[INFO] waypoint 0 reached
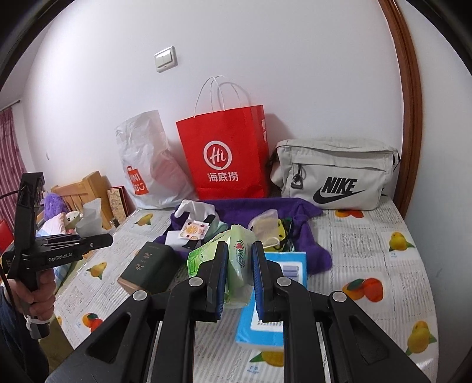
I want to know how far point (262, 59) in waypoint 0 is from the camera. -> Approx. 41.7 cm
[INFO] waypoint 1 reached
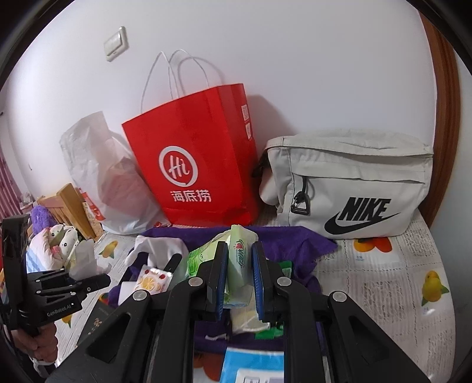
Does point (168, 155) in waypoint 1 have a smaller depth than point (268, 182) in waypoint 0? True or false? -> True
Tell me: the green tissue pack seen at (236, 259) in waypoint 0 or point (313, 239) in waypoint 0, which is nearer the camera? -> The green tissue pack seen at (236, 259) in waypoint 0
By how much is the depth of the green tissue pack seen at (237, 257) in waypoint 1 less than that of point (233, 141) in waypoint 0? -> 34.0 cm
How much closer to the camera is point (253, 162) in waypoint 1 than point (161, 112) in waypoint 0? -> 22.9 cm
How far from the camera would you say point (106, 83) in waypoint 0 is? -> Approx. 55.7 cm
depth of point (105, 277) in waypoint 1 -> Approx. 17.5 cm
